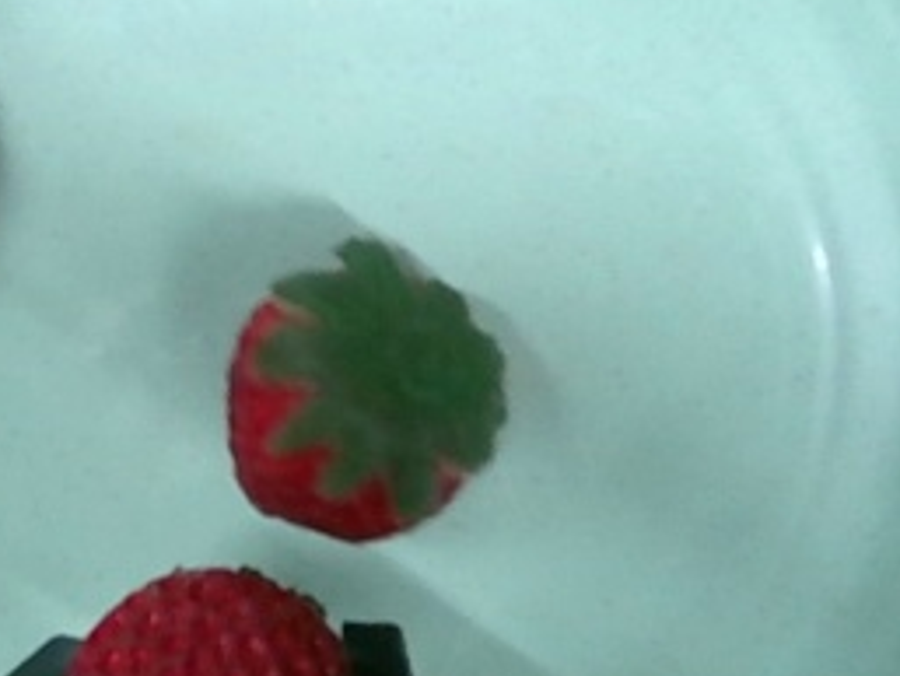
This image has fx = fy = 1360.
[request] Find the true width of the small red strawberry at (369, 380).
Options: 1.3 cm | 0.6 cm | 0.3 cm | 2.9 cm
[reply] 2.9 cm
[request] Looking at this photo, what's the depth of the small red strawberry at (369, 380)?
Options: 28.9 cm | 7.1 cm | 58.2 cm | 14.3 cm
[reply] 14.3 cm
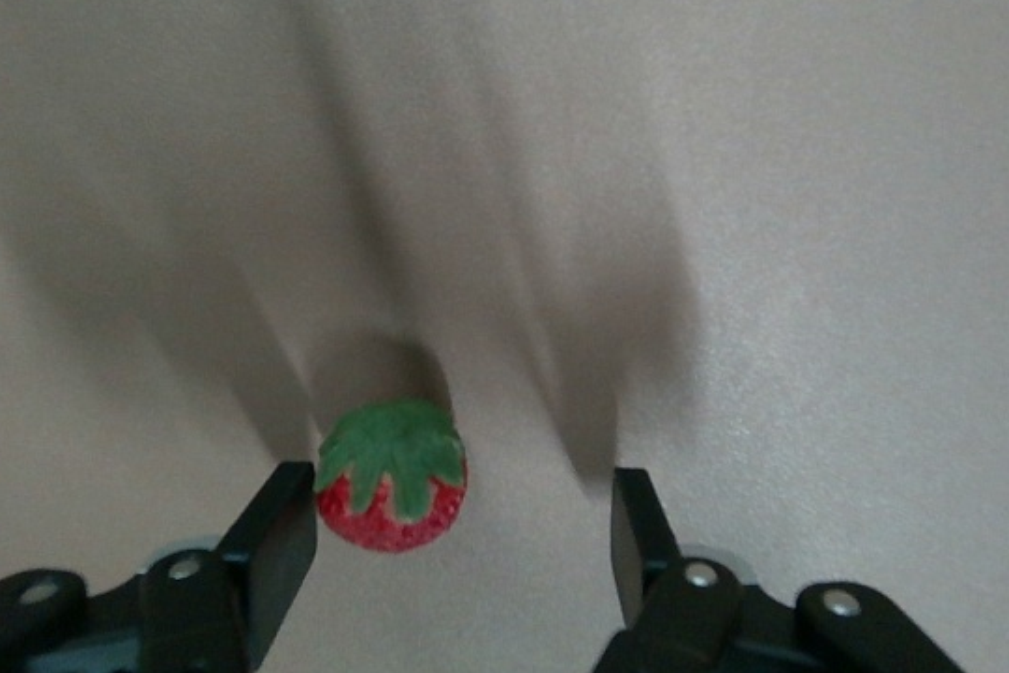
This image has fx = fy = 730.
[request] Find the true width of the strawberry at (393, 457).
Options: 5.8 cm | 2.8 cm
[reply] 2.8 cm
[request] Looking at this photo, what's the depth of the strawberry at (393, 457)?
Options: 7.1 cm | 13.7 cm | 3.7 cm | 26.1 cm
[reply] 13.7 cm
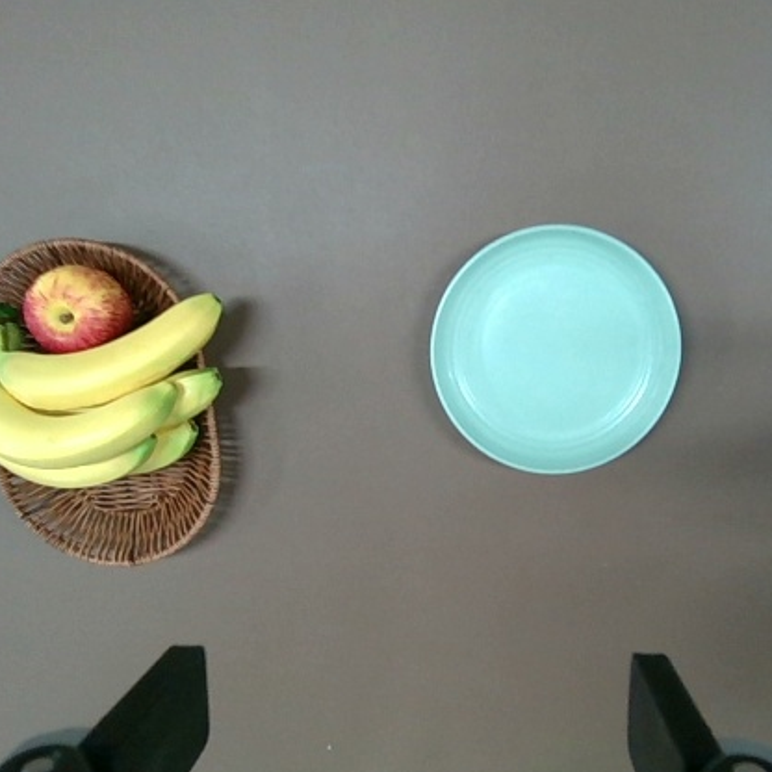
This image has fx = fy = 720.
[request] Find the true width of the pale mint-green plate at (555, 344).
Options: 6.2 cm | 11.1 cm | 19.8 cm | 3.5 cm
[reply] 19.8 cm
[request] Looking at this photo, what's the depth of the brown wicker basket at (134, 520)?
Options: 64.5 cm | 97.2 cm
[reply] 64.5 cm
